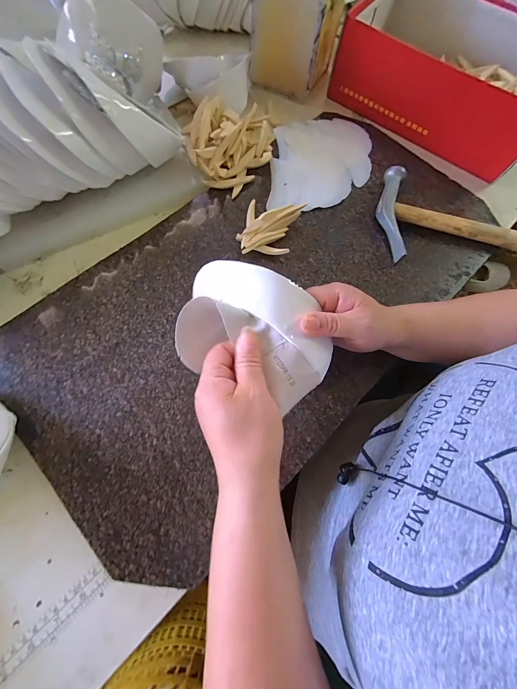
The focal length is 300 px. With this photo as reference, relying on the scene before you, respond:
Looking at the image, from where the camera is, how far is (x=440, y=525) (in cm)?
18.1

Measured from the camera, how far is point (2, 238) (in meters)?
0.35

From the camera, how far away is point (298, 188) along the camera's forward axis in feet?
1.36

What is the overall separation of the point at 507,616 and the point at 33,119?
0.49m

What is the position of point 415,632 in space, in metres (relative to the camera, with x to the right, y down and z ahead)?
(0.080, 0.146, 0.156)

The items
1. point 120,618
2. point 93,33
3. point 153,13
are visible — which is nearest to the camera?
point 120,618

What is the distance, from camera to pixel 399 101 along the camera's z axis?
44.9cm

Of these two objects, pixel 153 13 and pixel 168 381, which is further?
pixel 153 13

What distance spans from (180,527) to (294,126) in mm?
561

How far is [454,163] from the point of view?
18.52 inches

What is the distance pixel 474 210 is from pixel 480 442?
1.288 feet

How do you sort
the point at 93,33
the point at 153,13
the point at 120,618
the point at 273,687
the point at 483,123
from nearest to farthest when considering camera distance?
the point at 273,687 < the point at 120,618 < the point at 93,33 < the point at 483,123 < the point at 153,13

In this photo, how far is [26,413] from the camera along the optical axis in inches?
12.16

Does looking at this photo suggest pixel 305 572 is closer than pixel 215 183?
Yes

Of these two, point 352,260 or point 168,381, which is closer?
point 168,381

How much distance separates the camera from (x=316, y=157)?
440 millimetres

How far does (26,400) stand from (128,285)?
162mm

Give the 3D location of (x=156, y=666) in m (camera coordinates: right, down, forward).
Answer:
(-0.188, 0.592, 0.569)

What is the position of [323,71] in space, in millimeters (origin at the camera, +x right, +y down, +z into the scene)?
(120, -503, 523)

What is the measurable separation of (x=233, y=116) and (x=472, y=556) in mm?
512

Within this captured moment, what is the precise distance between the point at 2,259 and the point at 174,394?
0.28 meters

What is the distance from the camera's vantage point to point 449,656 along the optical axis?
14.2 centimetres

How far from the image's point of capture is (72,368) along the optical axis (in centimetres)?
32.6
